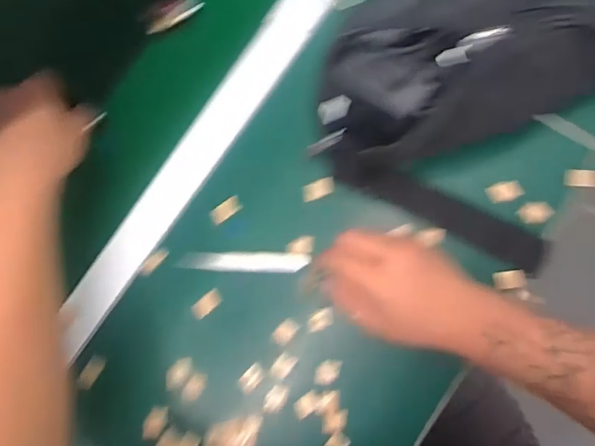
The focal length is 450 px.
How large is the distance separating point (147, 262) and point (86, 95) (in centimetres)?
34.4

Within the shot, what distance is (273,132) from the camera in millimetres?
436

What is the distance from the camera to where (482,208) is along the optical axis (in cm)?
40.6

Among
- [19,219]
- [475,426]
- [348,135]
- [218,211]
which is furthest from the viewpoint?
[475,426]

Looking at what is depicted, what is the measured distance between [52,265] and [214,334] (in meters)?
0.15

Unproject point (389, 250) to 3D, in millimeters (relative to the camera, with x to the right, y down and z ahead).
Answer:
(75, 23, 361)

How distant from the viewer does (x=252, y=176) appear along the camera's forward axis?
0.44 metres

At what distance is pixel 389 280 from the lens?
1.124ft

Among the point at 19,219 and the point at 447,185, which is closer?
the point at 19,219

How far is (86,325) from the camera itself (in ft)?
1.47

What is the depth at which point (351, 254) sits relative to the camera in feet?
1.17

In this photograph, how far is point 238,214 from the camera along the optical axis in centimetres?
44.2

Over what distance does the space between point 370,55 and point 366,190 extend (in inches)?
5.00

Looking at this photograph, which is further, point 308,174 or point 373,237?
point 308,174

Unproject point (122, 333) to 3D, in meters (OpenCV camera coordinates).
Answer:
(-0.164, 0.104, 0.441)

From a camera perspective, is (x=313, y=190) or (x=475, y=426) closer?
(x=313, y=190)

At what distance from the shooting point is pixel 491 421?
51.6 centimetres

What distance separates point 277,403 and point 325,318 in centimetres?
8.8

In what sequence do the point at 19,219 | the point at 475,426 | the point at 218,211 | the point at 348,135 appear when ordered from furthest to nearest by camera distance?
the point at 475,426, the point at 218,211, the point at 348,135, the point at 19,219

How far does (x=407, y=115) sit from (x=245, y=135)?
0.17 m

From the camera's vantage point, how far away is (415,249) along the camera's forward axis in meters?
0.38

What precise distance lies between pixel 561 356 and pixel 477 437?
0.699 feet

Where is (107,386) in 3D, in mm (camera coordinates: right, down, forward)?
(-174, 151, 432)
